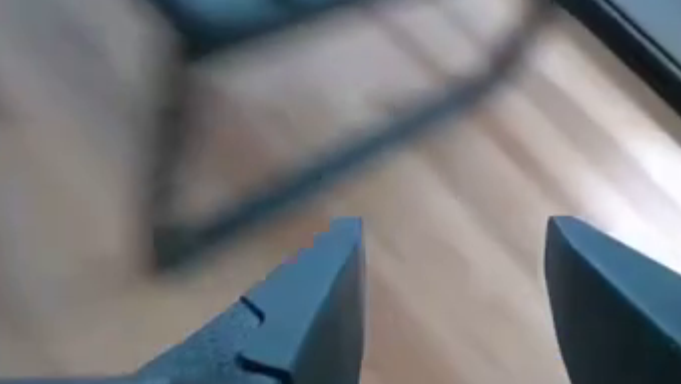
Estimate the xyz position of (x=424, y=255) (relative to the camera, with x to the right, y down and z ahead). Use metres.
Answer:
(0.038, 0.027, 0.290)

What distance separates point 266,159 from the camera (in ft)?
0.96

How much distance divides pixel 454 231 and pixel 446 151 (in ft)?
0.15

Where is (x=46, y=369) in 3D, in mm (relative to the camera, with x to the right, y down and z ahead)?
(-94, 56, 226)

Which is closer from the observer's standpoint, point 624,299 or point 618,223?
point 624,299

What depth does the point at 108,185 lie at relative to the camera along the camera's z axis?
10.41 inches

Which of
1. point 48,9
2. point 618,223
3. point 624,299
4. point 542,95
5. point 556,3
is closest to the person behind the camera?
point 624,299

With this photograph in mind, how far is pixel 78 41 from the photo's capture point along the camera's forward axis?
0.30 meters

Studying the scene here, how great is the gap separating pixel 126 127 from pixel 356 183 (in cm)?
10.2

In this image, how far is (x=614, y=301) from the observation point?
0.08 m

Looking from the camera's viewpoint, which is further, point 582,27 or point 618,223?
point 582,27

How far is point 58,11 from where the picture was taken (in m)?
0.30

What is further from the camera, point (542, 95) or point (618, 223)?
point (542, 95)

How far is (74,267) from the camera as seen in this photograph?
24.5cm

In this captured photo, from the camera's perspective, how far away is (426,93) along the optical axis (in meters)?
0.34

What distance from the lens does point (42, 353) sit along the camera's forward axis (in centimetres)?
22.8

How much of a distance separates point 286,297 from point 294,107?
241 mm

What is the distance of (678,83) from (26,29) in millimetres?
374

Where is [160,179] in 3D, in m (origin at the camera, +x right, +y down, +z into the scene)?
(-0.068, -0.006, 0.255)

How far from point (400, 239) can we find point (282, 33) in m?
0.16

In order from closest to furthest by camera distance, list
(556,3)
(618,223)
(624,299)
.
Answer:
(624,299)
(618,223)
(556,3)

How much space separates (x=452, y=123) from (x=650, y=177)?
0.13 metres

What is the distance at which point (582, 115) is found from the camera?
14.60 inches
